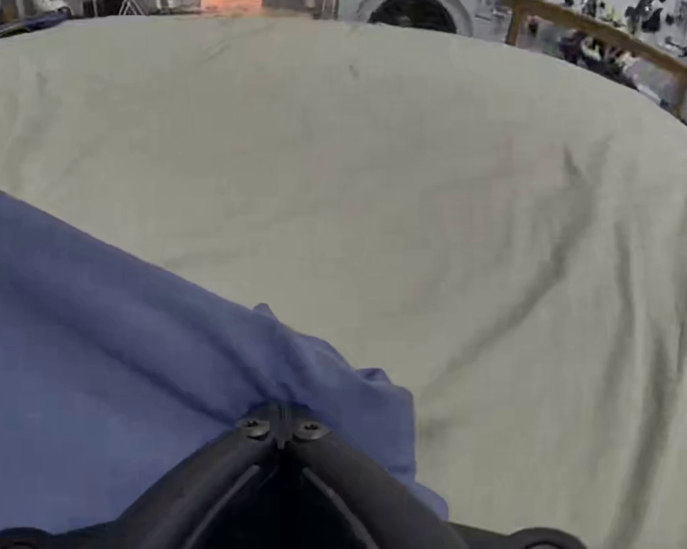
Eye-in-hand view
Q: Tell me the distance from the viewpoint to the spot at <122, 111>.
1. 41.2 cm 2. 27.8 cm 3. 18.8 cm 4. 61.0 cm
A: 2
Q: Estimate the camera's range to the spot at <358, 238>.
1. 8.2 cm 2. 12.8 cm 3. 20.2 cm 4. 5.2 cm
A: 3
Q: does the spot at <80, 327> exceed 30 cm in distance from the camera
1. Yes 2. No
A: 2
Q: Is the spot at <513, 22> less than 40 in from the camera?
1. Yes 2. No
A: 2
